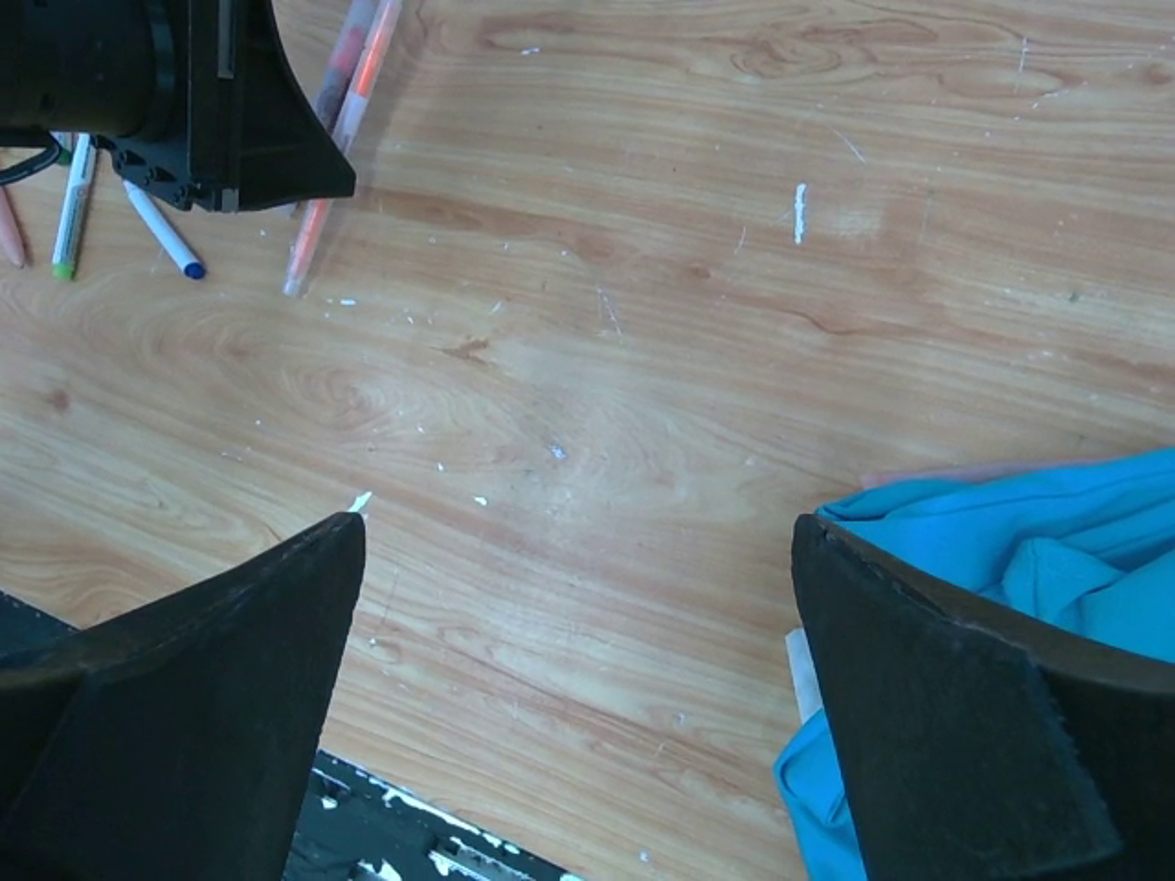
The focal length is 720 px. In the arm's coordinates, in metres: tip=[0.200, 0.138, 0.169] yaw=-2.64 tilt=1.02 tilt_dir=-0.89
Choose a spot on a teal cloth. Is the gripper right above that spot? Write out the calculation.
Teal cloth: pixel (1071, 546)
Where the gripper would land: (673, 530)
Gap right in the picture ≈ 0.136 m
Gap up in the picture ≈ -0.004 m
Picture right, in the arm's axes = (cos(yaw), sin(yaw)) = (cos(-2.64), sin(-2.64)) = (-0.877, -0.481)
Picture up, in the arm's axes = (-sin(yaw), cos(yaw)) = (0.481, -0.877)
Move = gap right × picture right + gap up × picture up = 0.136 × (-0.877, -0.481) + (-0.004) × (0.481, -0.877) = (-0.121, -0.062) m
Target = tip + move = (0.200, 0.138) + (-0.121, -0.062) = (0.079, 0.076) m
Distance to move = √((-0.121)² + (-0.062)²) = 0.136 m
Lined up (within 0.02 m)? 0.136 ≥ 0.02, so no
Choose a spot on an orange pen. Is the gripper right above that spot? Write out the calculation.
Orange pen: pixel (353, 111)
Where the gripper would land: (673, 530)
Gap right in the picture ≈ -0.161 m
Gap up in the picture ≈ 0.214 m
Picture right, in the arm's axes = (cos(yaw), sin(yaw)) = (cos(-2.64), sin(-2.64)) = (-0.877, -0.481)
Picture up, in the arm's axes = (-sin(yaw), cos(yaw)) = (0.481, -0.877)
Move = gap right × picture right + gap up × picture up = -0.161 × (-0.877, -0.481) + 0.214 × (0.481, -0.877) = (0.244, -0.110) m
Target = tip + move = (0.200, 0.138) + (0.244, -0.110) = (0.444, 0.028) m
Distance to move = √(0.244² + (-0.110)²) = 0.268 m
Lined up (within 0.02 m)? 0.268 ≥ 0.02, so no
